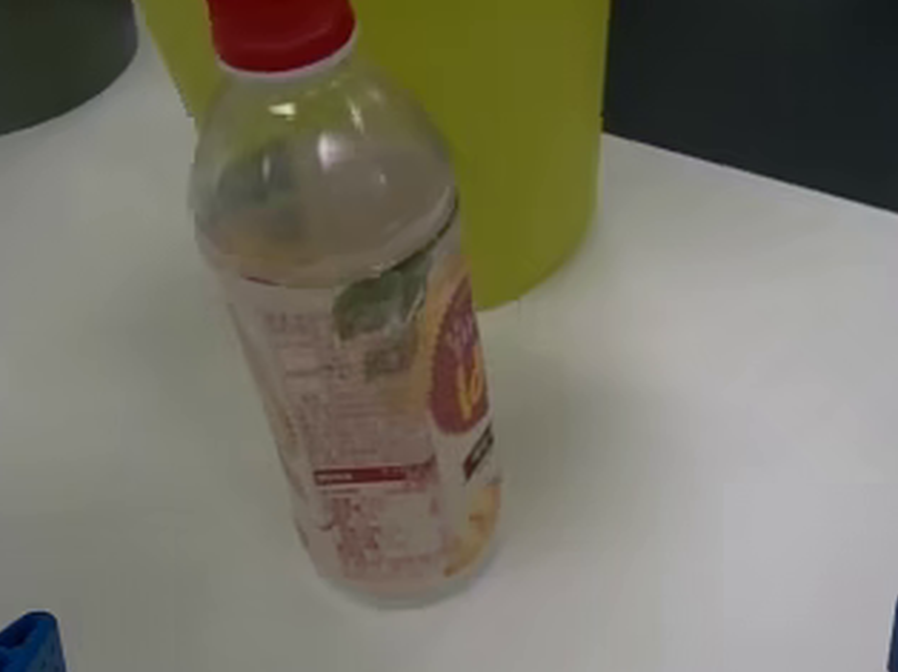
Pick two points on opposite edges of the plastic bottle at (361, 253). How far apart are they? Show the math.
True size ≈ 6.2 cm
Edge pixels: (224, 299), (460, 221)
Size in pixels = √((460 − 224)² + (299 − 221)²) = 249 px
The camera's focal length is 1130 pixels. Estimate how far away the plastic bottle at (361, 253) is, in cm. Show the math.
Distance from the camera = focal length × true size / size in pixels = 1130 × 6.2 / 249 = 28.1 cm
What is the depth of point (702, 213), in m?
0.490
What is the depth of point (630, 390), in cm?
41.9
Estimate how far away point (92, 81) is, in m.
0.604
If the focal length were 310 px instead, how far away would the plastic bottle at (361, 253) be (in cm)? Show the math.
Distance from the camera = focal length × true size / size in pixels = 310 × 6.2 / 249 = 7.7 cm
